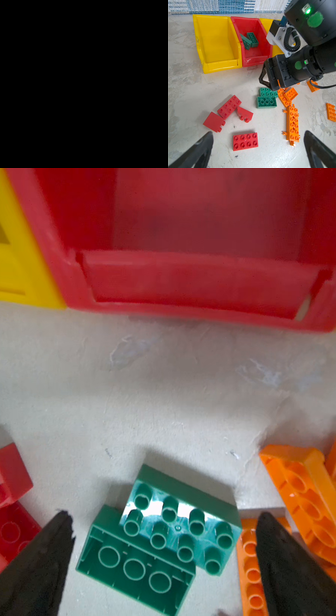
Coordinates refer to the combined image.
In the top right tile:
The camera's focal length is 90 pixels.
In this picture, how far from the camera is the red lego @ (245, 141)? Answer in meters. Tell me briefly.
I'd say 0.242 m.
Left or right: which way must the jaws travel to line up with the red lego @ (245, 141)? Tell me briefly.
left
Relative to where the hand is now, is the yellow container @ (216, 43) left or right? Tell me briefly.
Confirmed: left.
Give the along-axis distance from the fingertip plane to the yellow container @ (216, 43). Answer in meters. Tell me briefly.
Roughly 0.334 m ahead of the tips.
